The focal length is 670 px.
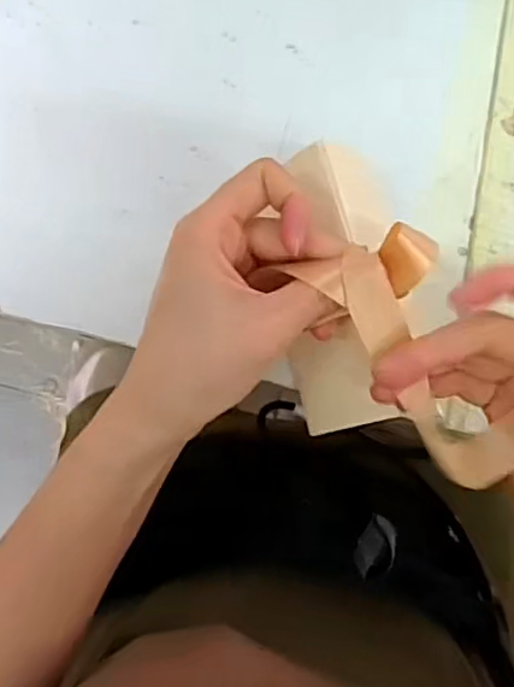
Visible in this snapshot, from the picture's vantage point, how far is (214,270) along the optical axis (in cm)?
27.1

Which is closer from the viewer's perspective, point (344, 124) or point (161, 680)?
point (161, 680)

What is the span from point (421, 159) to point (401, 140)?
1.6 cm

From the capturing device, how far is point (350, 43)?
0.387 meters

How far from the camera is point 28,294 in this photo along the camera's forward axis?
359 mm

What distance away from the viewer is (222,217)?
272mm

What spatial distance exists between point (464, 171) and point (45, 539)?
28.5 cm

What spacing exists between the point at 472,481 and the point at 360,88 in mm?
230

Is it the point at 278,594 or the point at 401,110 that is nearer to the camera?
the point at 401,110

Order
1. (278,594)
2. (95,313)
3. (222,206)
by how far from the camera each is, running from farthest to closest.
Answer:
1. (278,594)
2. (95,313)
3. (222,206)

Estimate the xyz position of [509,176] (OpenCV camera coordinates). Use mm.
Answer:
(144, -95, 374)

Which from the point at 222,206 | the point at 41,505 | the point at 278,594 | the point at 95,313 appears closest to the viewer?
the point at 222,206

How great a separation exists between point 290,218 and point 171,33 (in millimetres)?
188

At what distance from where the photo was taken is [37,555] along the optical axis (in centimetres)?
30.8

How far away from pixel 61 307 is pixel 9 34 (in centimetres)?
17.4

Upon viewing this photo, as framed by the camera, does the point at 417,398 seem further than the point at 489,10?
No

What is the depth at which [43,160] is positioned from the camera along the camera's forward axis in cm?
37.1

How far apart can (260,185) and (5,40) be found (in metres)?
0.219

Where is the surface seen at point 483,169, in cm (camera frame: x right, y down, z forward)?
(12.9, -10.0, 37.5)

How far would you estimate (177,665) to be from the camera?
1.072 ft

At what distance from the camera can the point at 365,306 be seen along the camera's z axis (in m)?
0.274

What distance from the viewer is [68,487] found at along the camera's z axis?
29.8 centimetres

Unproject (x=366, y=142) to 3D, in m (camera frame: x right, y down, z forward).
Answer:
(0.064, -0.117, 0.379)
